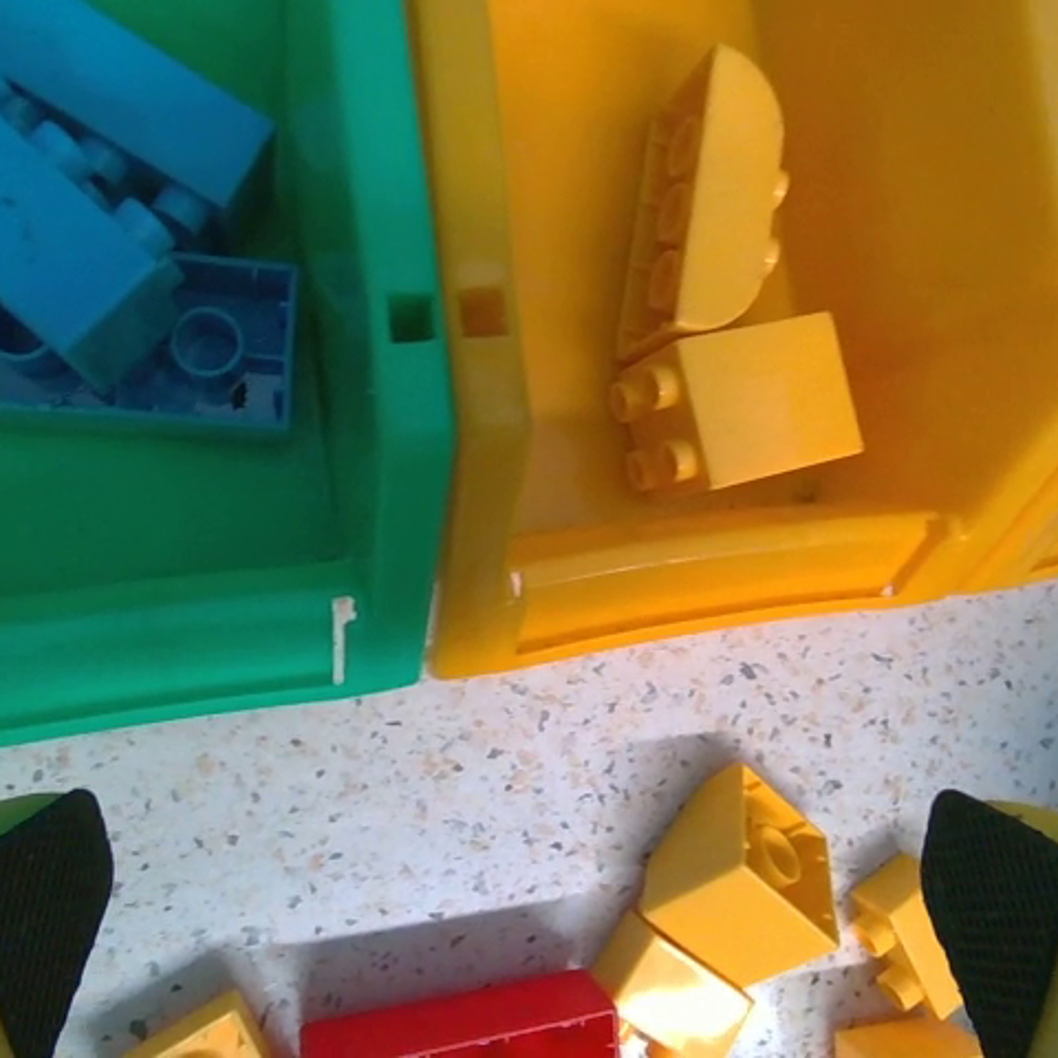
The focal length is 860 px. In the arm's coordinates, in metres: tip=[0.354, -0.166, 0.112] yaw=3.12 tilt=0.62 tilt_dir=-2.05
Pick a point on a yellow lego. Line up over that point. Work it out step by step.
Yellow lego: pixel (748, 871)
Where the gripper would land: (379, 717)
Offset right in the image: about 0.073 m
Offset up in the image: about -0.029 m
Image right, in the arm's axes = (cos(yaw), sin(yaw)) = (cos(3.12), sin(3.12)) = (-1.000, 0.022)
Image up, in the arm's axes = (-sin(yaw), cos(yaw)) = (-0.022, -1.000)
Move = offset right * image right + offset up * image up = 0.073 * (-1.000, 0.022) + (-0.029) * (-0.022, -1.000) = (-0.072, 0.031) m
Target = tip + move = (0.354, -0.166) + (-0.072, 0.031) = (0.282, -0.135) m
Distance to move = sqrt((-0.072)^2 + 0.031^2) = 0.078 m
Already lined up (within 0.02 m)? 0.078 >= 0.02, so no
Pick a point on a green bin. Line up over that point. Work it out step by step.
Green bin: pixel (131, 618)
Where the gripper would land: (379, 717)
Offset right in the image: about -0.047 m
Offset up in the image: about 0.023 m
Image right, in the arm's axes = (cos(yaw), sin(yaw)) = (cos(3.12), sin(3.12)) = (-1.000, 0.022)
Image up, in the arm's axes = (-sin(yaw), cos(yaw)) = (-0.022, -1.000)
Move = offset right * image right + offset up * image up = -0.047 * (-1.000, 0.022) + 0.023 * (-0.022, -1.000) = (0.046, -0.024) m
Target = tip + move = (0.354, -0.166) + (0.046, -0.024) = (0.400, -0.190) m
Distance to move = sqrt(0.046^2 + (-0.024)^2) = 0.052 m
Already lined up (within 0.02 m)? 0.052 >= 0.02, so no
